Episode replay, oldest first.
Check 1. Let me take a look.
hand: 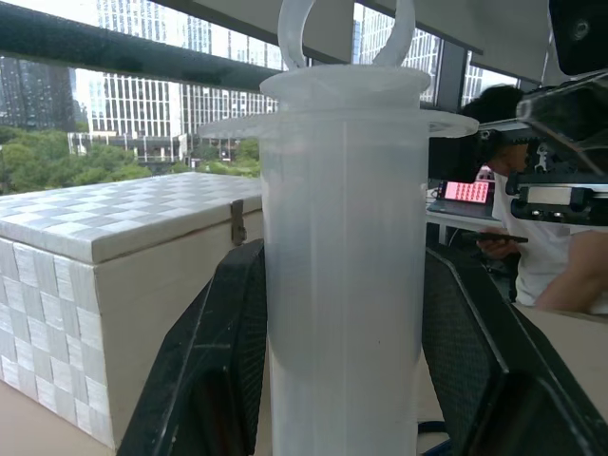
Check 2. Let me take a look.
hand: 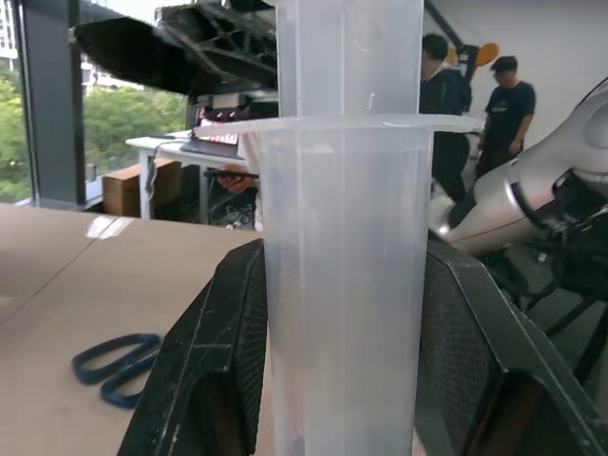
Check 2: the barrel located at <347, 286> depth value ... 79 millimetres
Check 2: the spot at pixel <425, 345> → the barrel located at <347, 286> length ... 26 millimetres
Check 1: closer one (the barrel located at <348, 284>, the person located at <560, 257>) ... the barrel
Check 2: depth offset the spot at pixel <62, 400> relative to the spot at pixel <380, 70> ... 208 millimetres
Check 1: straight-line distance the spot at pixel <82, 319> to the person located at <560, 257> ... 1049 millimetres
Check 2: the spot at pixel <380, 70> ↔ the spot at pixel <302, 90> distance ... 16 millimetres
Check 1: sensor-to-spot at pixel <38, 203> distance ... 339 millimetres
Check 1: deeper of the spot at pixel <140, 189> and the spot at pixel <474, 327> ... the spot at pixel <140, 189>
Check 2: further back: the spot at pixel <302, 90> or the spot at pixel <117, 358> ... the spot at pixel <117, 358>
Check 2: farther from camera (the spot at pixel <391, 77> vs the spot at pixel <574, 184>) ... the spot at pixel <574, 184>
